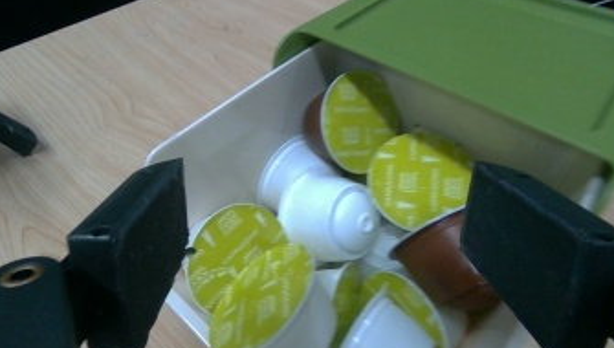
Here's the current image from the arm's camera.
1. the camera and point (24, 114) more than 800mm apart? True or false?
False
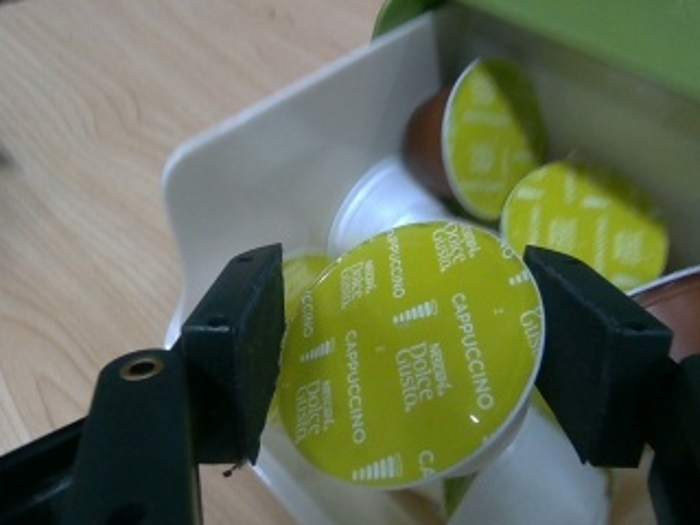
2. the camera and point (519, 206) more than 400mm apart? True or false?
False
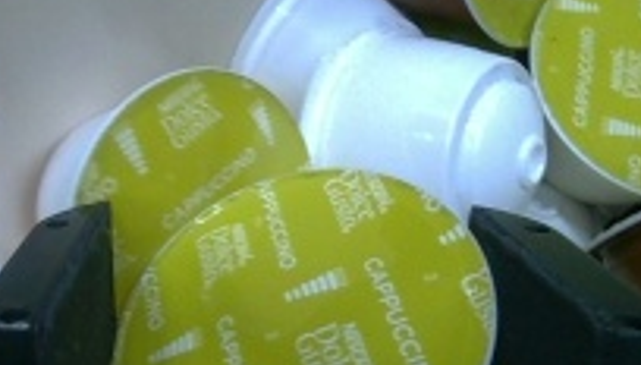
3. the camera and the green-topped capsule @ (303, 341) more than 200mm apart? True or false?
False
